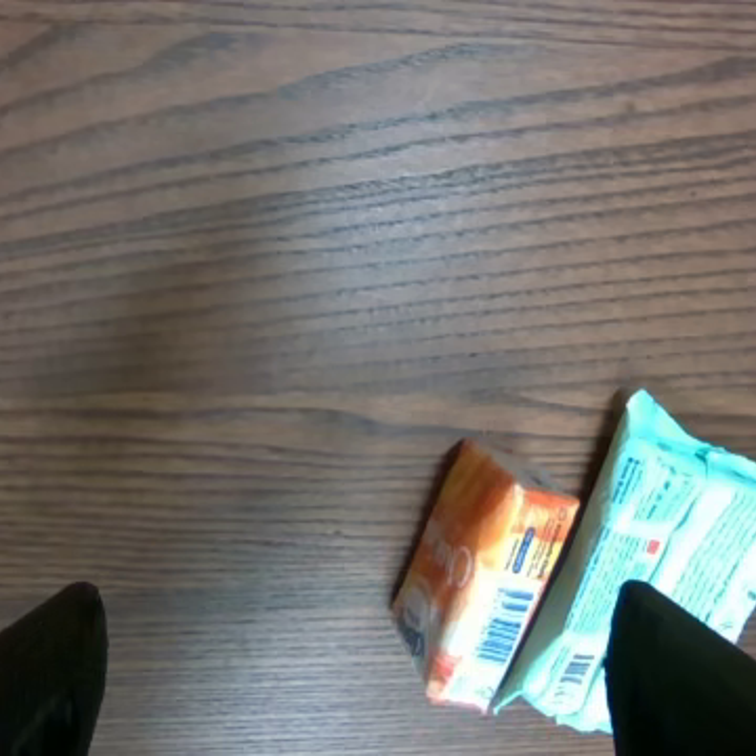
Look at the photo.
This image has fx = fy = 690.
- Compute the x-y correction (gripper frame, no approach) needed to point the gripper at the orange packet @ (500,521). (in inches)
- It's 1.8 inches right and 2.1 inches down in the gripper's frame.
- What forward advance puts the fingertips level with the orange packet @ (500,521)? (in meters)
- 0.092 meters from the fingertips.
